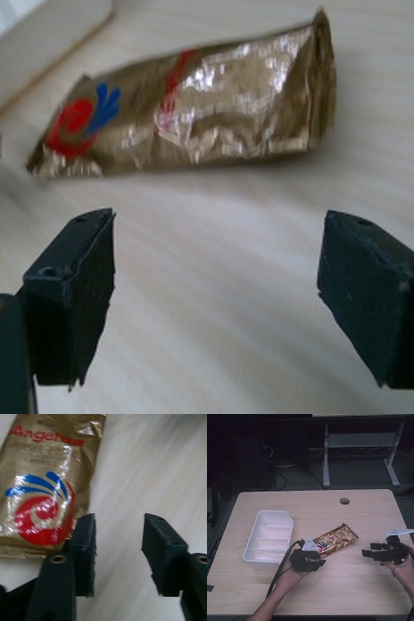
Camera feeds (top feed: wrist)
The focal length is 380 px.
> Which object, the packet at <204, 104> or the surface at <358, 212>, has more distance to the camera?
the packet at <204, 104>
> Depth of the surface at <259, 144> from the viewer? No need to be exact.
181 millimetres
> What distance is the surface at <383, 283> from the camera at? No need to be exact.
75 millimetres
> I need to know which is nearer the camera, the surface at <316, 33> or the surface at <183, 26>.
the surface at <316, 33>
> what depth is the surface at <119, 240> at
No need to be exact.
204 millimetres
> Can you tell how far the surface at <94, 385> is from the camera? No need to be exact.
164 millimetres
